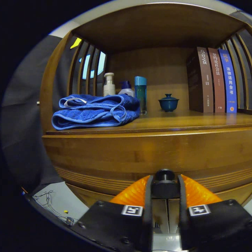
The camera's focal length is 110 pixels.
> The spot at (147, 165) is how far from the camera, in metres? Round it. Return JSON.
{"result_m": 0.13}
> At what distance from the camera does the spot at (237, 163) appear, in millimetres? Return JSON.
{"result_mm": 94}
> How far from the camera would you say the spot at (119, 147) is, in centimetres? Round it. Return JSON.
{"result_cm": 14}
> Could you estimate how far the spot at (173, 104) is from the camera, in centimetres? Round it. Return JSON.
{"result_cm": 35}
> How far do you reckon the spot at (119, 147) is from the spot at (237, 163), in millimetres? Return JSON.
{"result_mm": 169}
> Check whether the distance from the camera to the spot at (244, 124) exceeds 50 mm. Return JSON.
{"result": true}
